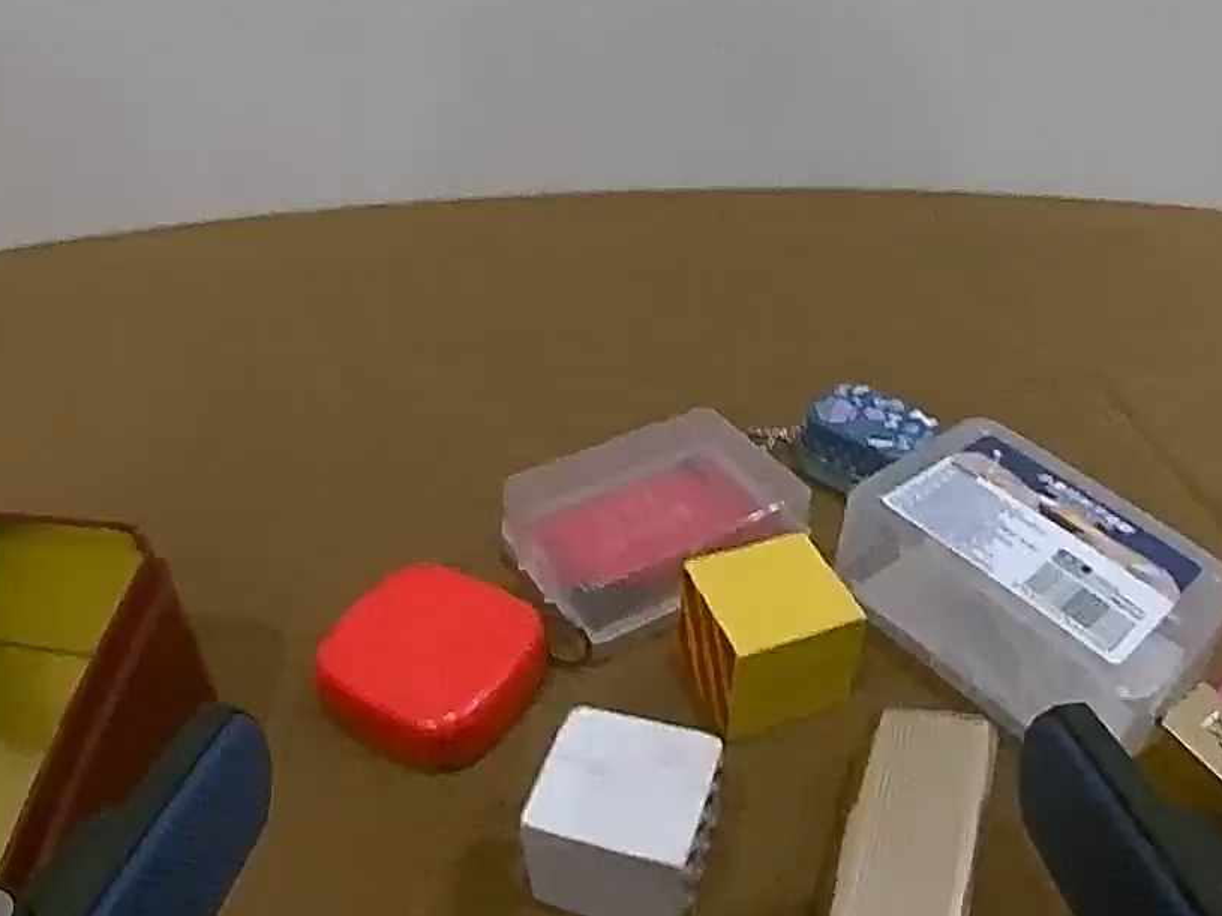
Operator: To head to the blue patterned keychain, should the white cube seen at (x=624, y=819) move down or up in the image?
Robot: up
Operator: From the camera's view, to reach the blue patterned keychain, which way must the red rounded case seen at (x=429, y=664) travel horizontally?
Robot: right
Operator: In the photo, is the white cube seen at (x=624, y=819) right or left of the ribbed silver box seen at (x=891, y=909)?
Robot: left
